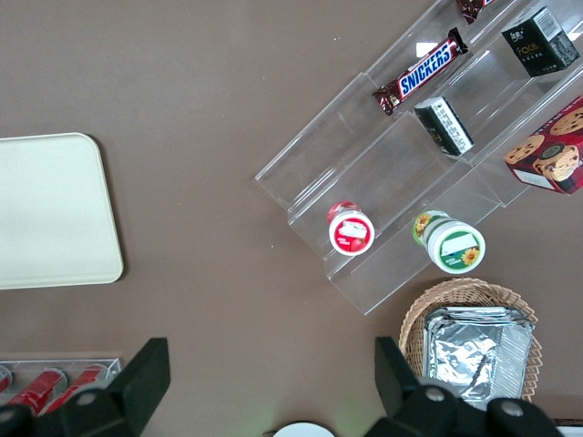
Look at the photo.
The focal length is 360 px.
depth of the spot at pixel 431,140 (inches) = 22
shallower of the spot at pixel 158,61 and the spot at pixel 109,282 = spot at pixel 158,61
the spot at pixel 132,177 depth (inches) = 23
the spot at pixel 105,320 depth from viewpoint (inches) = 26
